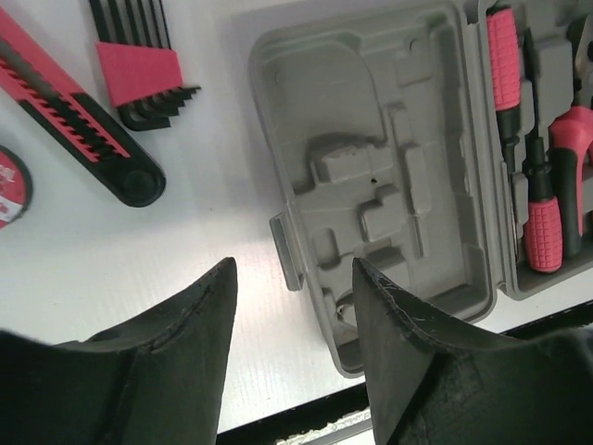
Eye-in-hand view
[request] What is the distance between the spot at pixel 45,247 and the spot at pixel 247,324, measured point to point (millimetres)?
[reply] ~117 millimetres
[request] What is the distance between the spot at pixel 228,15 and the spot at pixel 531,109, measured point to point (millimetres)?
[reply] ~189 millimetres
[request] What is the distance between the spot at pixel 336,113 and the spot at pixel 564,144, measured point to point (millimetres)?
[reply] ~159 millimetres
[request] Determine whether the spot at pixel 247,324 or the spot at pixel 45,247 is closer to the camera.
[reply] the spot at pixel 45,247
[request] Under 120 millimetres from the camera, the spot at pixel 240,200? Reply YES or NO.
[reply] NO
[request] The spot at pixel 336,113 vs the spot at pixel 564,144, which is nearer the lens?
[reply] the spot at pixel 336,113
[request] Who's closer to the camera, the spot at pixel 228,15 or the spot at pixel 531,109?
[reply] the spot at pixel 228,15
